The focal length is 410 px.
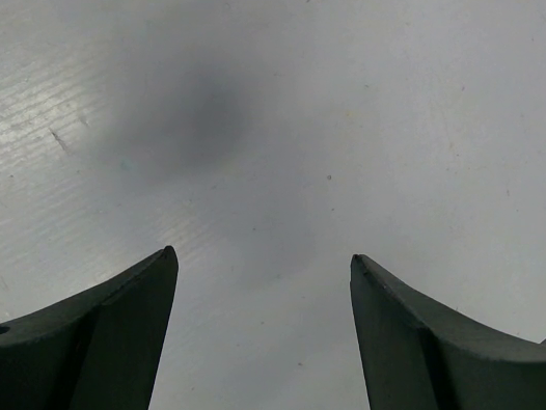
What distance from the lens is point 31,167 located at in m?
0.213

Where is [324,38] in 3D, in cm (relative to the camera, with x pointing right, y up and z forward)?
(3.2, 10.2, 25.1)

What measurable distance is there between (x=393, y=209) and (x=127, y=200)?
185 mm

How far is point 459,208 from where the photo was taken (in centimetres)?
32.2

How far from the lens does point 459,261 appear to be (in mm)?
335

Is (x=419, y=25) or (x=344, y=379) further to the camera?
(x=344, y=379)

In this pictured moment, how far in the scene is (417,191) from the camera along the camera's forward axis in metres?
0.303

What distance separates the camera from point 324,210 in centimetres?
27.9

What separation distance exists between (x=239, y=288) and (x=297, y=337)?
0.064 meters

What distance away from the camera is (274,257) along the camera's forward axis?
275mm

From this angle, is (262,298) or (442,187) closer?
(262,298)

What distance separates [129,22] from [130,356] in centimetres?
17.7

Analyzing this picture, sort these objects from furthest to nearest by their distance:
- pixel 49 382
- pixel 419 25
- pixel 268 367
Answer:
1. pixel 268 367
2. pixel 419 25
3. pixel 49 382

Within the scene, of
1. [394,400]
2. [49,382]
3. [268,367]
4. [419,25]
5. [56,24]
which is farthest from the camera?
[268,367]

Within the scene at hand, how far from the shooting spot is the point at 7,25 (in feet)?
0.642

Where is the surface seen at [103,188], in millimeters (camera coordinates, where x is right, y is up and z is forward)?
(-95, 9, 227)

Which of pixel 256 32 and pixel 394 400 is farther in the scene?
pixel 256 32

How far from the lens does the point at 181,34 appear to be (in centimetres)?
22.3

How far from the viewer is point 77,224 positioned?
227mm

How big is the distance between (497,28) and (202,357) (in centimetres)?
31.5

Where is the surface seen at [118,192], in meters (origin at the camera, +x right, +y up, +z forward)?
(-0.087, 0.007, 0.231)

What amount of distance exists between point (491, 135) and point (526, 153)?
0.045 m

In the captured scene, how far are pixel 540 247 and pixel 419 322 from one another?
0.357 metres
